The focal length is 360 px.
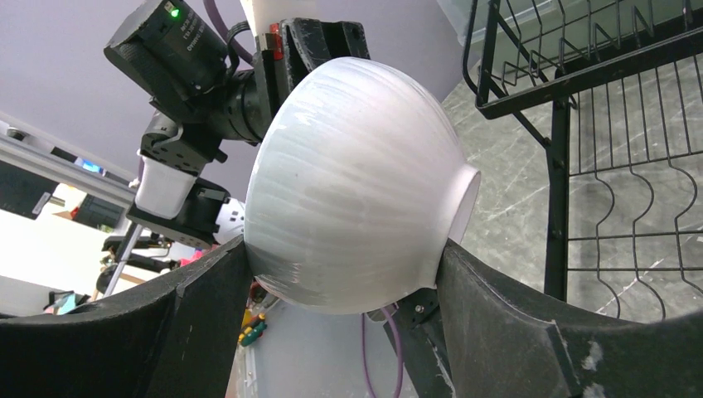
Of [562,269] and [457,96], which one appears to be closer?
[562,269]

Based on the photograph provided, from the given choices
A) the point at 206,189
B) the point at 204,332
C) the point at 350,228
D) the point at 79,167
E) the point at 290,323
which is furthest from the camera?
the point at 290,323

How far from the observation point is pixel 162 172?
385mm

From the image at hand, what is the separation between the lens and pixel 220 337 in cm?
11.0

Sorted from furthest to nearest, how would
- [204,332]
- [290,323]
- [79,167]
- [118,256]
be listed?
1. [118,256]
2. [290,323]
3. [79,167]
4. [204,332]

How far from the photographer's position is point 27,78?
58.7cm

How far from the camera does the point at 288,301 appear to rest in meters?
0.141

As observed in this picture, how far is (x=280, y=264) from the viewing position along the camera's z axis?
0.129m

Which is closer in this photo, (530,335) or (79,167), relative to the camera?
(530,335)

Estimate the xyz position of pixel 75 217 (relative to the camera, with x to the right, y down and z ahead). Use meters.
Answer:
(-2.589, 0.186, 3.264)

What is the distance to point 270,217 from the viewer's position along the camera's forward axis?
0.408ft

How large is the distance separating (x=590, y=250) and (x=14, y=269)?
13.087ft

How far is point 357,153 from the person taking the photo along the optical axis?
122 millimetres

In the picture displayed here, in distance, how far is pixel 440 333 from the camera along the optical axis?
1.731 feet

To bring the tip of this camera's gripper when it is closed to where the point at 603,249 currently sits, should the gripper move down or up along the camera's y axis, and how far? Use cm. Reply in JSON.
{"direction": "down", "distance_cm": 4.2}

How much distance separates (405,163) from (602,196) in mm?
433

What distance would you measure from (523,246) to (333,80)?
448 mm

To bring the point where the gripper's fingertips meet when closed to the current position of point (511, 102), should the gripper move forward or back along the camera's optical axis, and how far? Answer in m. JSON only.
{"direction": "forward", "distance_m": 0.147}

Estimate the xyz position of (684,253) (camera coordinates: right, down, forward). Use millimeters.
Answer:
(335, 57, 365)

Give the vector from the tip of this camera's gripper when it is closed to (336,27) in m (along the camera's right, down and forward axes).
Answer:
(-0.007, -0.125, 0.076)

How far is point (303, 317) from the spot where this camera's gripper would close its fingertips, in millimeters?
706

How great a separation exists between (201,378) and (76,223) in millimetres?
4061

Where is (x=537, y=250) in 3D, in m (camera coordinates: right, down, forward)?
(0.240, 0.072, 0.479)

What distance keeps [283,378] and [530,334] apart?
0.796m

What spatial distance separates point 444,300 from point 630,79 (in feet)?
1.766

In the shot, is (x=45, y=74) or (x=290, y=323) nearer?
(x=45, y=74)

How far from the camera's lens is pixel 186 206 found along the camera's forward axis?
1.694ft
